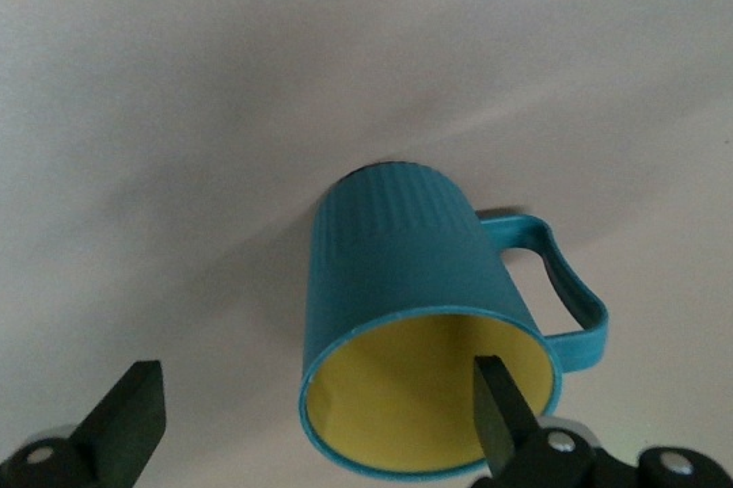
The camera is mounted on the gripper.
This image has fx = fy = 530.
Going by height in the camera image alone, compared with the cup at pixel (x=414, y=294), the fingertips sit lower.
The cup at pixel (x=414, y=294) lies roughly 0.04m from the fingertips.
